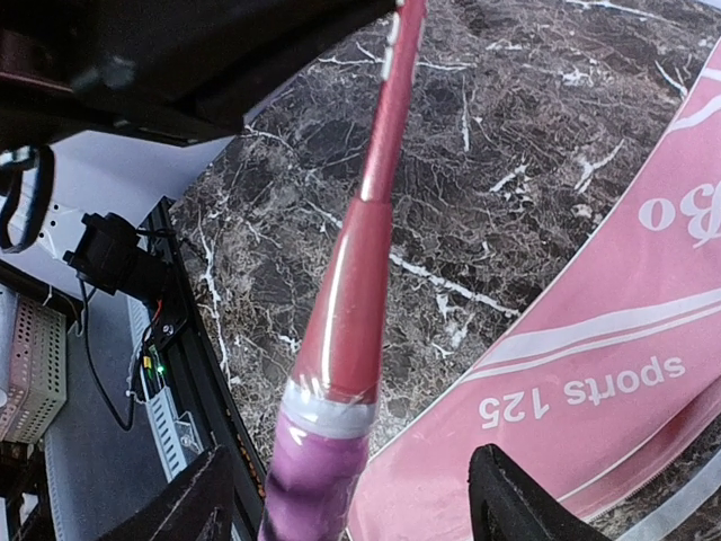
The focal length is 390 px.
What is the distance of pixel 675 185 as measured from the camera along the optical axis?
0.677 ft

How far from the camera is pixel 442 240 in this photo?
307 mm

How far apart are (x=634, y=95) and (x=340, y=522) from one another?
388 mm

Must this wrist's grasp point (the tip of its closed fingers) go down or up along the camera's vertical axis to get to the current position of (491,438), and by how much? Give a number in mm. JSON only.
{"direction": "down", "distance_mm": 46}

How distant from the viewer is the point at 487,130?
1.085ft

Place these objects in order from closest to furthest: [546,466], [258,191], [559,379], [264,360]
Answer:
[546,466], [559,379], [264,360], [258,191]

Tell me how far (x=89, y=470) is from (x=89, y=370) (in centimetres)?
16.9

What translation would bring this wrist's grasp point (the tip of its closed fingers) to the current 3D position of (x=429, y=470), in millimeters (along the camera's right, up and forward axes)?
(48, -69, 117)

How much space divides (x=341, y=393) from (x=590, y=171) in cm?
28.9

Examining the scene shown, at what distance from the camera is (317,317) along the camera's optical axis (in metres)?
0.08

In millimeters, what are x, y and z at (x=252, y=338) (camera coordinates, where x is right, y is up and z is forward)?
(-95, -66, 365)

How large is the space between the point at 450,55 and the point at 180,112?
0.43 meters

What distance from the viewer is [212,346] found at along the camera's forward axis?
39.1cm

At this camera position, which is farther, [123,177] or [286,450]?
[123,177]

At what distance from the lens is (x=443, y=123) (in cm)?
36.3

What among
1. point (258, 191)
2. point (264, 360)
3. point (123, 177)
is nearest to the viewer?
point (264, 360)

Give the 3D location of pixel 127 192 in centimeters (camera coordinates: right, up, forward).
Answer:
(-38.6, 13.8, 58.7)

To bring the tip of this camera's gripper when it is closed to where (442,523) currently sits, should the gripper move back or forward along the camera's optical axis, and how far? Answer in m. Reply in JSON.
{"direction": "forward", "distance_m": 0.095}

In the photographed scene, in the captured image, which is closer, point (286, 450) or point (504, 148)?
point (286, 450)

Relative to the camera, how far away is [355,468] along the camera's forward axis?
2.97 inches

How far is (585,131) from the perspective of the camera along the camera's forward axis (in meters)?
0.28

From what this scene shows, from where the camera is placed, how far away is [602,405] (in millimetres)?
173

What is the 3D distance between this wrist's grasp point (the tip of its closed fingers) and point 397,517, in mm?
154

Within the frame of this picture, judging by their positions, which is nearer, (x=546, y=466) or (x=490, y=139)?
(x=546, y=466)

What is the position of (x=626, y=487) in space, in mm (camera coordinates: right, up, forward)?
(162, -126, 161)

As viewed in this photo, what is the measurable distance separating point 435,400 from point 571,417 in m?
0.09

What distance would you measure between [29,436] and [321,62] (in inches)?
34.27
